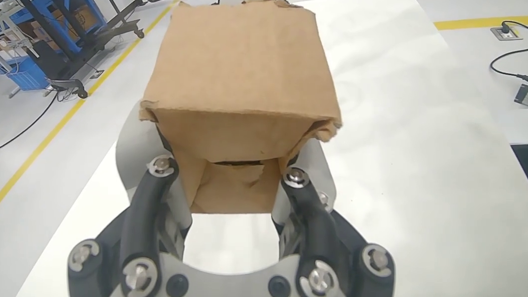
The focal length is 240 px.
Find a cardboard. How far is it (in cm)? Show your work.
Pixel: (240, 88)
Opposite edges: (140, 111), (337, 102)
Size in pixels = √((337 - 140)² + (111 - 102)²) = 197 px
Actual size ≈ 6.4 cm
Depth = focal length · actual size / size in pixels = 240 · 6.4 / 197 = 7.8 cm
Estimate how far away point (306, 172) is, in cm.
9.0
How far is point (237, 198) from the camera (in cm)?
12.3
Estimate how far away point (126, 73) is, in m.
2.063
